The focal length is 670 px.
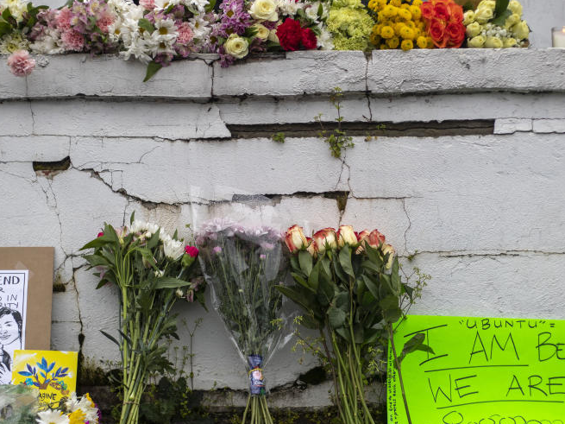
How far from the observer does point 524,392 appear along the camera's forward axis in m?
2.80

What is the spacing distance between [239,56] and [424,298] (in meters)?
1.37

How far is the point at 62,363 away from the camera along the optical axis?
2858 mm

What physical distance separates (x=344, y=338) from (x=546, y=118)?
139 cm

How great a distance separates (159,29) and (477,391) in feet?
6.90

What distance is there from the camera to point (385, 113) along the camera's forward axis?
3043 millimetres

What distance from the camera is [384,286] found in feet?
8.41

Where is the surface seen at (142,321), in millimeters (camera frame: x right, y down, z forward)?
(-585, 459, 2805)

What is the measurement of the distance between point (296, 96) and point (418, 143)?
600 mm

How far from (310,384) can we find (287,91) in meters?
1.32

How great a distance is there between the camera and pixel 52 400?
275cm

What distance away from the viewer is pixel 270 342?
110 inches

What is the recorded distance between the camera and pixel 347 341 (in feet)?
8.65

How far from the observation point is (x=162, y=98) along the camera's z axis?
3.06 m

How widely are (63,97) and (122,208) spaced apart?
0.58 metres

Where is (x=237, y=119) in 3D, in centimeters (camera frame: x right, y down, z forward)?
(-21, -42, 307)

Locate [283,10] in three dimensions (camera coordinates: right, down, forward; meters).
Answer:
(0.00, -0.93, 3.08)

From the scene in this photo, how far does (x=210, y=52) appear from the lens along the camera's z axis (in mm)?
3073
